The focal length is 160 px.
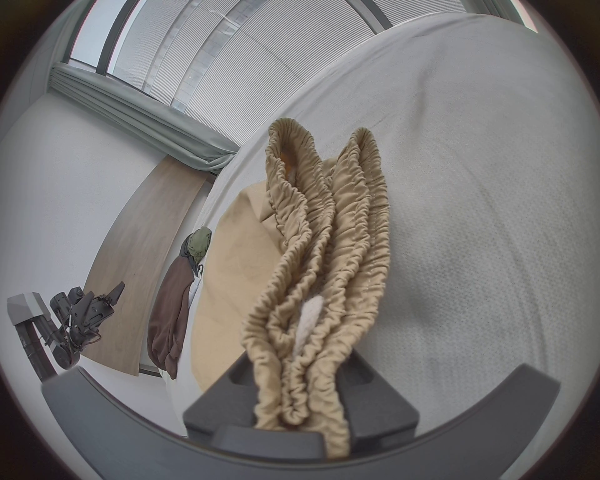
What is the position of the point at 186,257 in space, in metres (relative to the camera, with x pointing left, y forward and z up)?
(0.379, 0.475, -0.056)

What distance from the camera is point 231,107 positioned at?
91.2cm

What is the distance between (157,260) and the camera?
74.0 centimetres

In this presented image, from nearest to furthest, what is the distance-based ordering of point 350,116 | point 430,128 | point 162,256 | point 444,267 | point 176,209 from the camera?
point 444,267, point 430,128, point 350,116, point 162,256, point 176,209

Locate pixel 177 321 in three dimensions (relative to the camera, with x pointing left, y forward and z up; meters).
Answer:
(0.319, 0.334, -0.212)

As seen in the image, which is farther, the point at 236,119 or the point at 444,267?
the point at 236,119

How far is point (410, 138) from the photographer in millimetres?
98

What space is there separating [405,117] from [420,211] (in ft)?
0.334

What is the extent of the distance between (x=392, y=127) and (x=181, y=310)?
1.740ft

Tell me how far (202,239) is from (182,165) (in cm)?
107.8

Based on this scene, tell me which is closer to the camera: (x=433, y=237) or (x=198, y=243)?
(x=433, y=237)

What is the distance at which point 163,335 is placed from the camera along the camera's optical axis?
13.38 inches

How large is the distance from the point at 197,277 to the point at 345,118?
47.2 centimetres

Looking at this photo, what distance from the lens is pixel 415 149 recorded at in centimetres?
9.3

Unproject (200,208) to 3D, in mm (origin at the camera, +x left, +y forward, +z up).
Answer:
(764, 1117, 243)

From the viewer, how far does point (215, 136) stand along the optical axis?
1.007m

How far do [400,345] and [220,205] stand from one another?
1.959ft

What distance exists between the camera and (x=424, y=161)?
0.279ft

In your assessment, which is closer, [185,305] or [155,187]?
[185,305]

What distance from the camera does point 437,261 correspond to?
64mm

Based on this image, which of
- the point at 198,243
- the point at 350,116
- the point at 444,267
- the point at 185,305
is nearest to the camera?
the point at 444,267

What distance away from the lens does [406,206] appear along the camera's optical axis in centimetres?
8.7

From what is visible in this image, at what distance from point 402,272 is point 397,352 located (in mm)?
40
